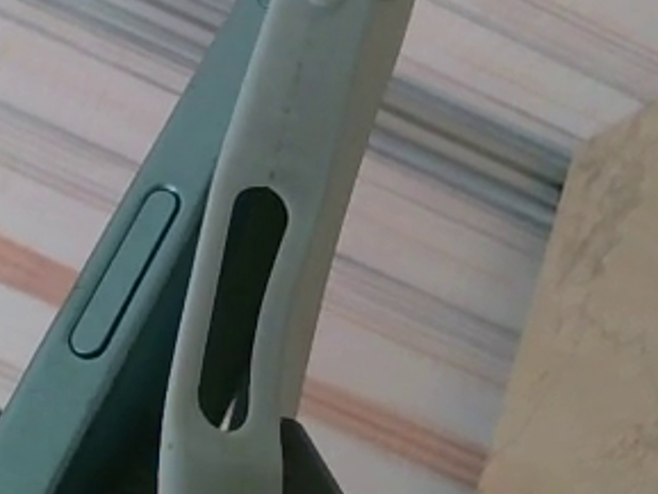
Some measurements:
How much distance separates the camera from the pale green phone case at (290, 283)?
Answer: Close to 7.9 cm.
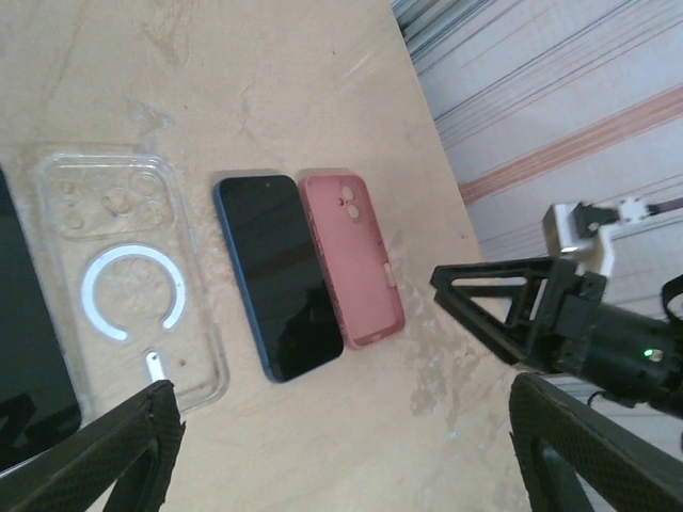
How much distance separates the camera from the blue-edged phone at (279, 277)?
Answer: Close to 29.9 cm.
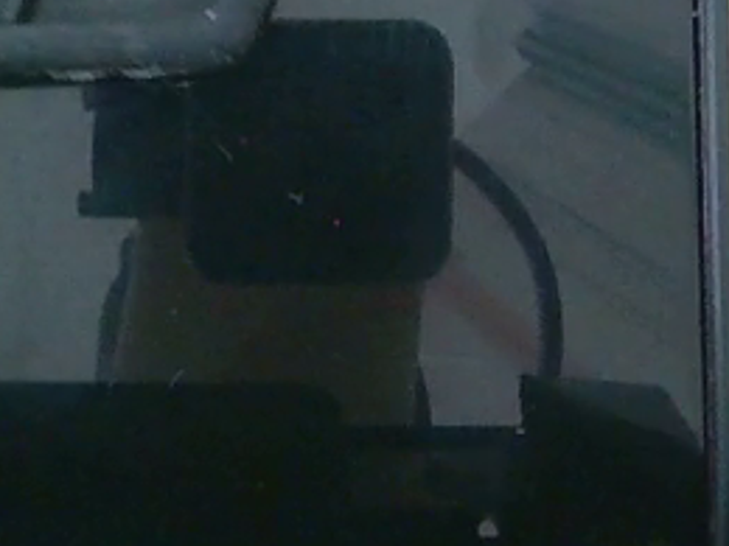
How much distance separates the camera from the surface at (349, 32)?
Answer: Close to 8.8 cm.
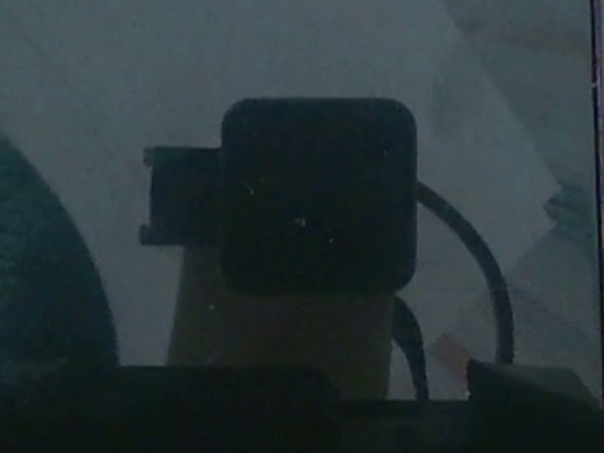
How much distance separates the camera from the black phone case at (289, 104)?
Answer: Close to 8.9 cm.
